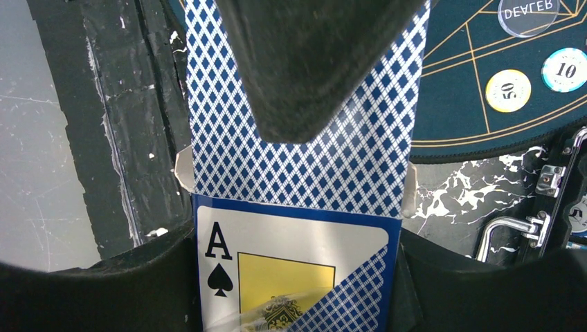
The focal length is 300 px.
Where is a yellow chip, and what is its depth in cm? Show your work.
Location: (508, 89)
Edge pixels: (485, 90), (530, 90)
Size in pixels = 530 - 485 = 45 px
True size: about 4.1 cm
Distance = focal length * true size / size in pixels = 300 * 4.1 / 45 = 27.3 cm
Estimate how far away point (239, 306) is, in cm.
9.8
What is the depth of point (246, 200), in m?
0.089
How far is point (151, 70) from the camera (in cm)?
33.4
